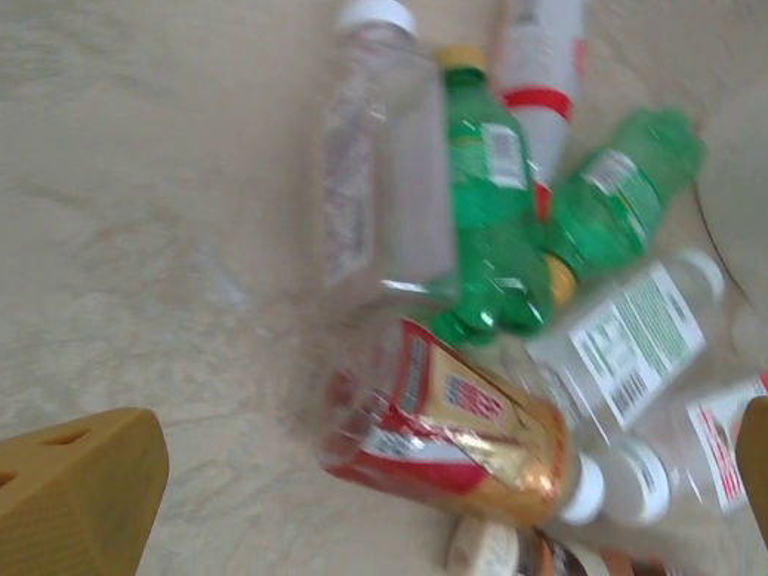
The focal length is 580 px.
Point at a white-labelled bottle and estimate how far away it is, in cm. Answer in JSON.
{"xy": [540, 49], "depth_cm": 34.9}
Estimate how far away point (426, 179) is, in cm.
24.6
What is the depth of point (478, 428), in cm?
21.7
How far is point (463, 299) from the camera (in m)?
0.257
